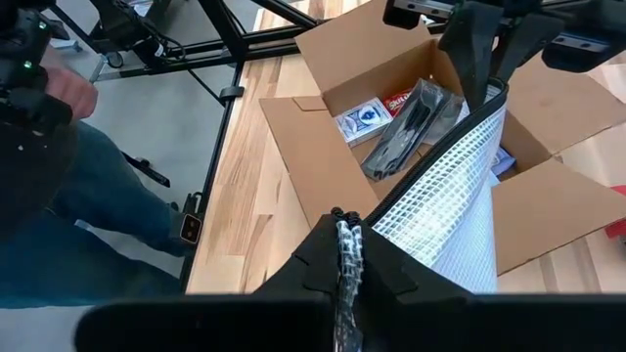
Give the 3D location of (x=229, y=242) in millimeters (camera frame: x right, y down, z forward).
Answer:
(-142, 115, 550)

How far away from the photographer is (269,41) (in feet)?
2.48

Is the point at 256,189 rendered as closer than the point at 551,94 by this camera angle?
No

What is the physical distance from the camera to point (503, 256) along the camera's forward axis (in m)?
0.33

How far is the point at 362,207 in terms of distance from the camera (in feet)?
1.31

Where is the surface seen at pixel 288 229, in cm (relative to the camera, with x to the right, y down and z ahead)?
(-3.9, 8.9, 53.0)

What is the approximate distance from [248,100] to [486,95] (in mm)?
541

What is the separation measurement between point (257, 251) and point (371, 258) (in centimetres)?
47.7

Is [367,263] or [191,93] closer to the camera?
[367,263]

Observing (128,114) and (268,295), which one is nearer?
(268,295)

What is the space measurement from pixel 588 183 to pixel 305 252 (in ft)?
1.30

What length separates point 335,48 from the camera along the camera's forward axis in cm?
50.6

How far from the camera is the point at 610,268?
1.268 feet

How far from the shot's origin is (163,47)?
810mm

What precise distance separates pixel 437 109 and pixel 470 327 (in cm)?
52.2

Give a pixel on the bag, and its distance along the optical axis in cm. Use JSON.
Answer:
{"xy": [445, 186], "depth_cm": 13.6}

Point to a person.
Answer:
[44,157]

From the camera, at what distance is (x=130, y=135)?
6.835 ft

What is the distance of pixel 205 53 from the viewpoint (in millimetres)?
797
